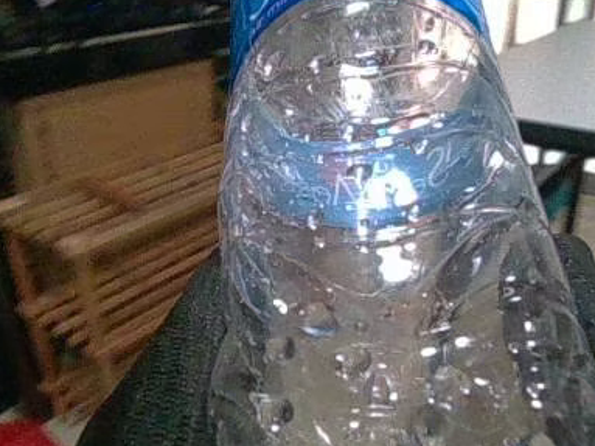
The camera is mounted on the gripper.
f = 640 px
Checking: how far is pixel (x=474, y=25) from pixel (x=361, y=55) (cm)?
About 2.1cm.

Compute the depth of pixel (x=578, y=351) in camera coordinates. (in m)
Depth: 0.063m.

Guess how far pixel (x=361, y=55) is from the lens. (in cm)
It's roughly 9.1cm from the lens.

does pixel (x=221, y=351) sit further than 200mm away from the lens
No.

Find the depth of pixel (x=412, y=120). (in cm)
Roughly 8.4cm.

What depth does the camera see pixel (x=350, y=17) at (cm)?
Close to 9.5cm.

